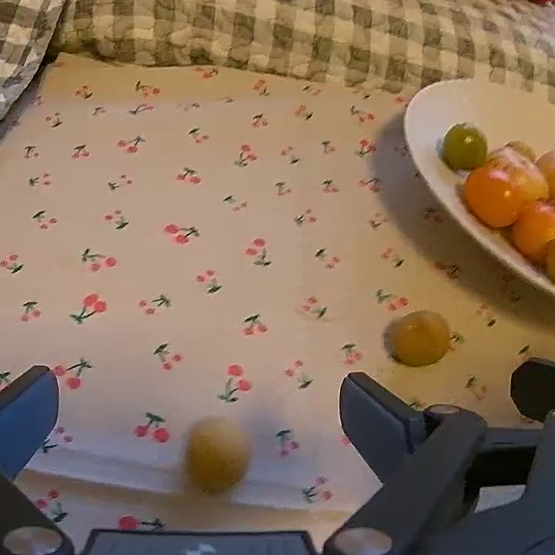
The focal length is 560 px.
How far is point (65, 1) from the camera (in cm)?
36.0
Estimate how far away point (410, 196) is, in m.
0.34
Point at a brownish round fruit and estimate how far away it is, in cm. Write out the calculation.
Position in the image: (217, 443)
Endpoints: (185, 454), (251, 454)
Span in pixels = 251 - 185 = 66 px
Actual span ≈ 2.5 cm
Depth = focal length * actual span / span in pixels = 560 * 2.5 / 66 = 21.2 cm
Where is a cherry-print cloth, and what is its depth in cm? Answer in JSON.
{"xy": [197, 242], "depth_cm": 29.5}
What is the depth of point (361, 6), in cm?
39.4
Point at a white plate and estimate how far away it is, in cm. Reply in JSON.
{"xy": [506, 113], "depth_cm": 36.2}
